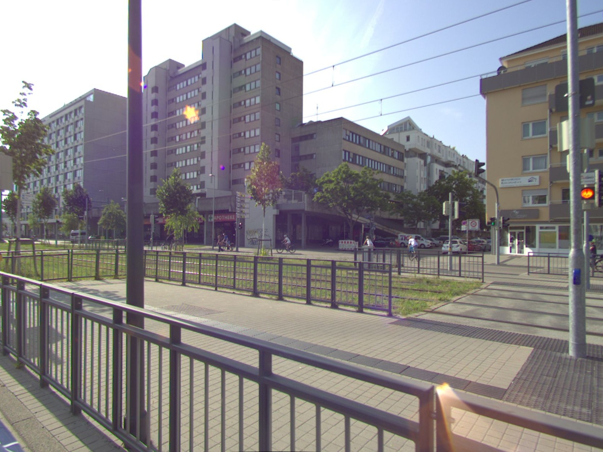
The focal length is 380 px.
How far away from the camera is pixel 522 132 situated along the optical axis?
107 ft

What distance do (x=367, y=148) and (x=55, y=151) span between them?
207 feet

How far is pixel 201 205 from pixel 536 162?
39699 mm

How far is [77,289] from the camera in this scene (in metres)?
9.28

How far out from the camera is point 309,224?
55.0 metres

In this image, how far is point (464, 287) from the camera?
11.5m

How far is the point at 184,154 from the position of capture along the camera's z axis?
77637 millimetres

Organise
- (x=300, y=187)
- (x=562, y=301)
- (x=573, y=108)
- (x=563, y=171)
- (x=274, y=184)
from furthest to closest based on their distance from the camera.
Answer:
(x=300, y=187)
(x=563, y=171)
(x=274, y=184)
(x=562, y=301)
(x=573, y=108)

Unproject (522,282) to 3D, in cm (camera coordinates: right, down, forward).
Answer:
(728, 182, 1292)

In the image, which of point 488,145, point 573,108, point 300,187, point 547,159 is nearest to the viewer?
point 573,108

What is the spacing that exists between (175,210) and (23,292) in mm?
18766

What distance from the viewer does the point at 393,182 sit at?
7959 cm

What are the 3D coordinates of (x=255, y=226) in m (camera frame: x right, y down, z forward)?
(-5.79, 0.10, 46.78)

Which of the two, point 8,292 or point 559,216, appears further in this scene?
point 559,216

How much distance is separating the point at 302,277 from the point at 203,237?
4876 centimetres

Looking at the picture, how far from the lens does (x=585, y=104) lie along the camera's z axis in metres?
4.75

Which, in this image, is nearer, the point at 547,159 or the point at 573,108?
the point at 573,108

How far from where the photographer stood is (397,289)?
1112cm

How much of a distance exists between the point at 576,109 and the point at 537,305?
17.9ft

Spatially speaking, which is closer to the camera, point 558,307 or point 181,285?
point 558,307

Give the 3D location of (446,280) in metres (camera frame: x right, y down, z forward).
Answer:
(4.81, 1.77, 12.92)

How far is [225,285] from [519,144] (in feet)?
101

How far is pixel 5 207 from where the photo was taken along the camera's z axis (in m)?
48.1
